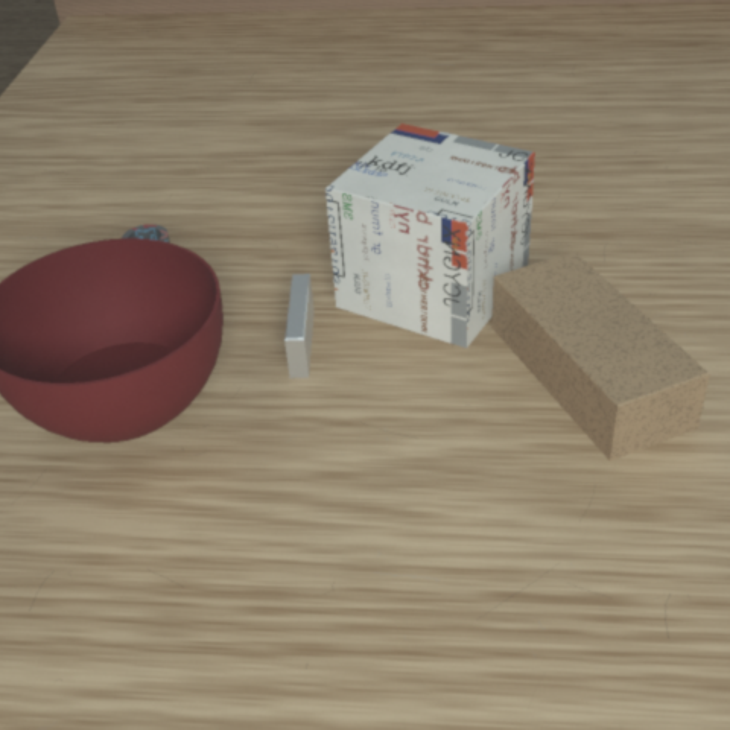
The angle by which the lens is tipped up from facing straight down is 50°.
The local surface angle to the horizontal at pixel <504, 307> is 90°.
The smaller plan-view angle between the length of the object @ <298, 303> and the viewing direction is 3°.
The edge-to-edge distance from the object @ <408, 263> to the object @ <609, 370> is 5 millimeters.
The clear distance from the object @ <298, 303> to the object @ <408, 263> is 15 millimeters.
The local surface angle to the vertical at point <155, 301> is 25°.
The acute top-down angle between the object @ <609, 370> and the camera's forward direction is 20°.
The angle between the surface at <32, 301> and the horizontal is 80°.
